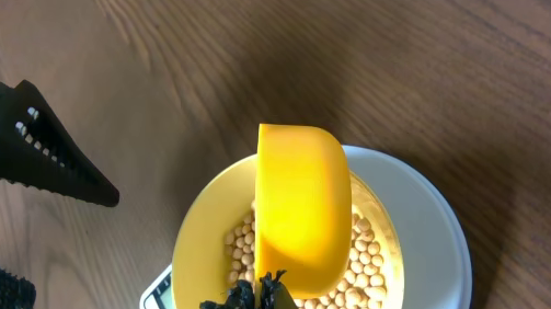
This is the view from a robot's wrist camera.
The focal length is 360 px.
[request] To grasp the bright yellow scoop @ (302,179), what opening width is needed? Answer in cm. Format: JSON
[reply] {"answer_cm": 3.2}
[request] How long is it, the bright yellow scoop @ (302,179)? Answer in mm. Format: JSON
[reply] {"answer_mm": 59}
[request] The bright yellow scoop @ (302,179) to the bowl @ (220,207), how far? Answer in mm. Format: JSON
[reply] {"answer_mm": 95}
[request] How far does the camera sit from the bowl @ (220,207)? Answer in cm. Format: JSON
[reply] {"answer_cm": 20.4}
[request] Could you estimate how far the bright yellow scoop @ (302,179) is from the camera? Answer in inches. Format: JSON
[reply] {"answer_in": 4.6}
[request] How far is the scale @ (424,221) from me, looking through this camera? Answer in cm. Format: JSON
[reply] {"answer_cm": 18.3}
